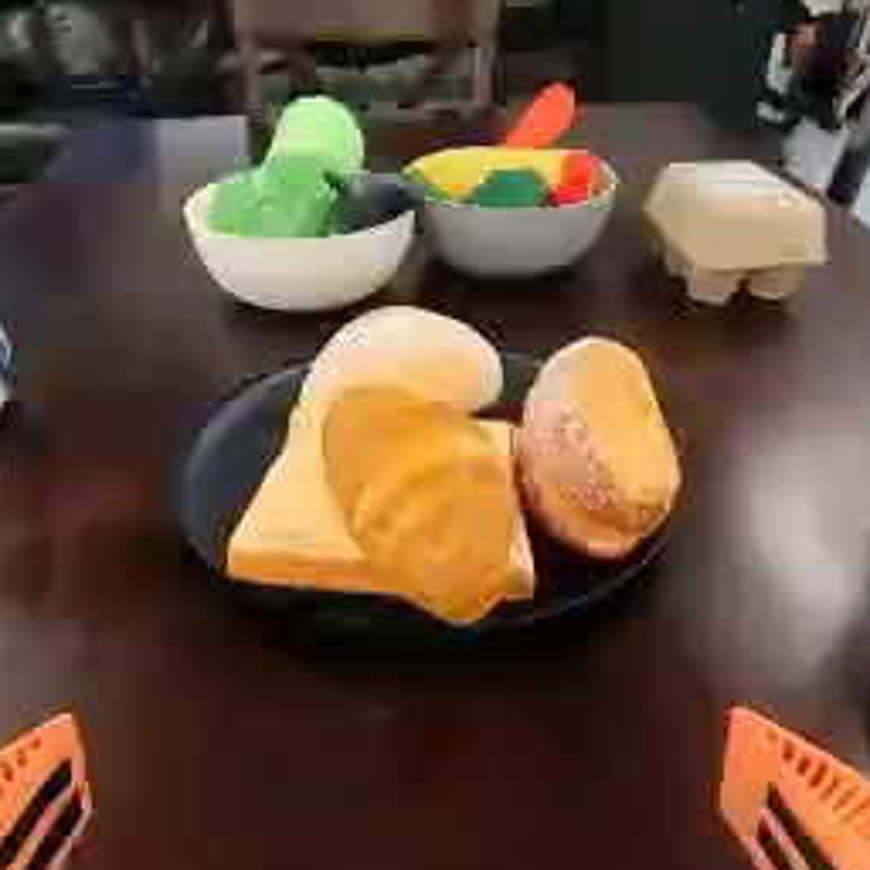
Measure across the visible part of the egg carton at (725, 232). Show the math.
Physical span ≈ 11.6 cm
Endpoints: (654, 232), (824, 232)
Span in the image = 824 - 654 = 170 px
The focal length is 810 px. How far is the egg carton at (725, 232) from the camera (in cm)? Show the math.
Depth = focal length × physical span / span in the image = 810 × 11.6 / 170 = 55.3 cm
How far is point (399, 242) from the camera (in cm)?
56.4
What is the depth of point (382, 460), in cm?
29.9
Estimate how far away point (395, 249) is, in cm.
56.6
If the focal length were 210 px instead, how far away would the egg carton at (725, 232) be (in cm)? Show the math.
Depth = focal length × physical span / span in the image = 210 × 11.6 / 170 = 14.3 cm
